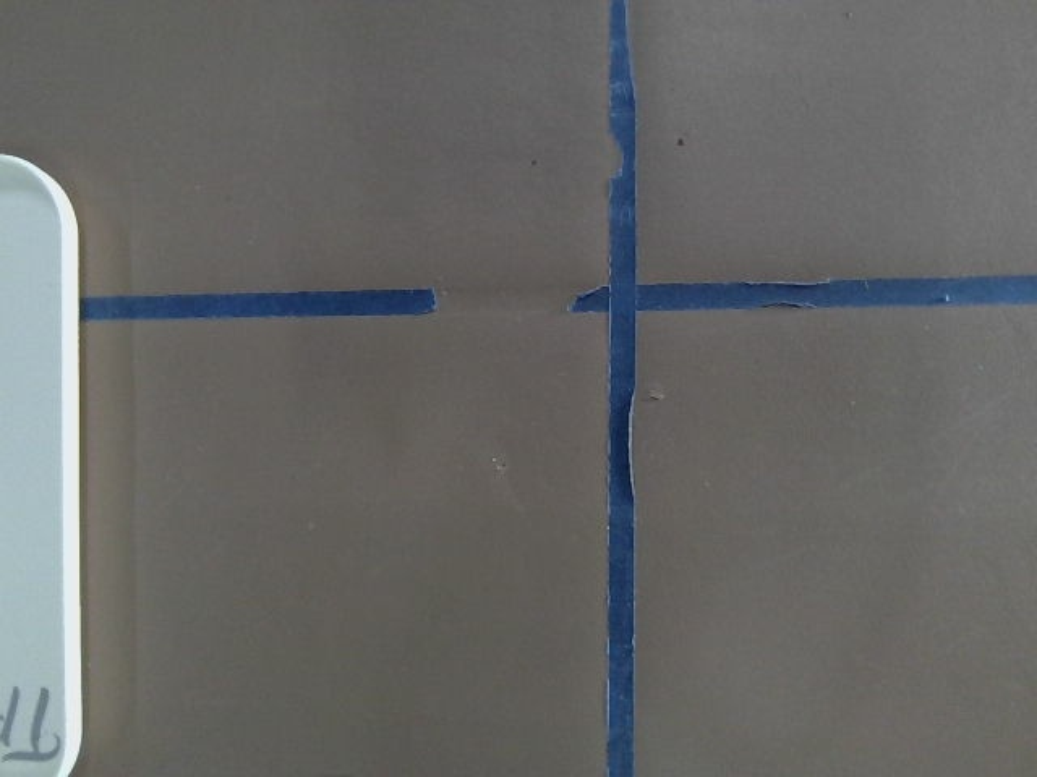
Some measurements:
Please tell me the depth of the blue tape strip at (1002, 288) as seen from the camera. roughly 0.263 metres
